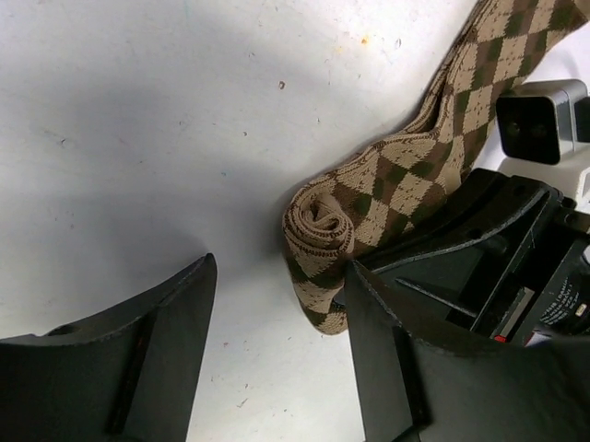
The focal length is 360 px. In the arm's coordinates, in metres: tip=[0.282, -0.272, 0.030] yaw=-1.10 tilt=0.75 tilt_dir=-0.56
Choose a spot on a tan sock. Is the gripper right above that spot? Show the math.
Tan sock: at (361, 204)
Where the gripper would land: (253, 244)
Gap right in the picture: about 0.056 m
Gap up in the picture: about 0.009 m
Picture right, in the arm's axes = (cos(yaw), sin(yaw)) = (cos(-1.10), sin(-1.10)) = (0.454, -0.891)
Picture up, in the arm's axes = (-sin(yaw), cos(yaw)) = (0.891, 0.454)
Move = gap right * picture right + gap up * picture up = 0.056 * (0.454, -0.891) + 0.009 * (0.891, 0.454) = (0.033, -0.046) m
Goal = tip + move = (0.282, -0.272) + (0.033, -0.046) = (0.315, -0.318) m
Length of the move = sqrt(0.033^2 + (-0.046)^2) = 0.057 m
Lined up (within 0.02 m)? 0.057 >= 0.02, so no
